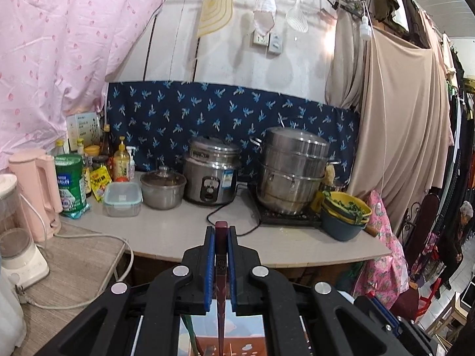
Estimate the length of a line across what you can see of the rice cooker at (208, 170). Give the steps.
Real size ≈ 22.5 cm
Edge pixels: (183, 166), (236, 175)
Size in the image = sqrt((236 - 183)^2 + (175 - 166)^2) = 54 px
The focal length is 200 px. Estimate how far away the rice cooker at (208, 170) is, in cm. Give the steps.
Depth = focal length * real size / size in the image = 200 * 22.5 / 54 = 83.3 cm
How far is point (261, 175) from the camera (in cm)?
81.5
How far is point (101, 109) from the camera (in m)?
0.933
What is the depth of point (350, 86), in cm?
92.3
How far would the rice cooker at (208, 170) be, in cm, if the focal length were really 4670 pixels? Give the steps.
Depth = focal length * real size / size in the image = 4670 * 22.5 / 54 = 1945.8 cm
